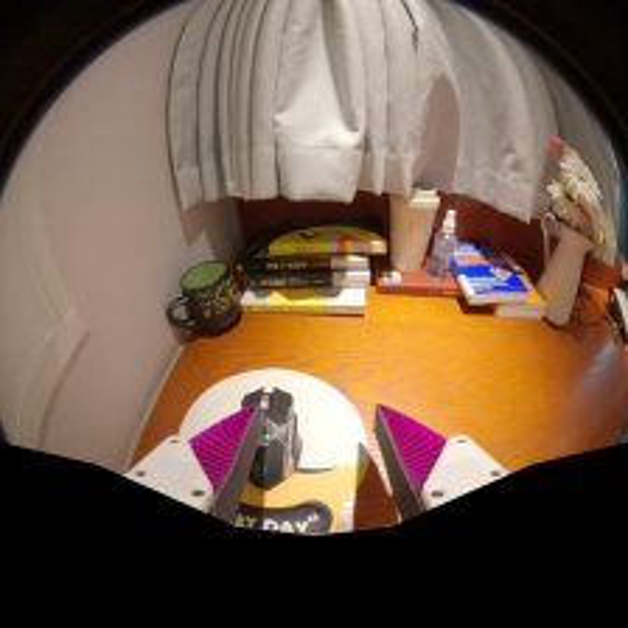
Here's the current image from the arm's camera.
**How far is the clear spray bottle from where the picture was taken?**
377mm

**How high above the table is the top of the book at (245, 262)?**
75mm

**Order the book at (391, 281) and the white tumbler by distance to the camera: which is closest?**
the white tumbler

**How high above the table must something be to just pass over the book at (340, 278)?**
53mm

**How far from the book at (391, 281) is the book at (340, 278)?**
100mm

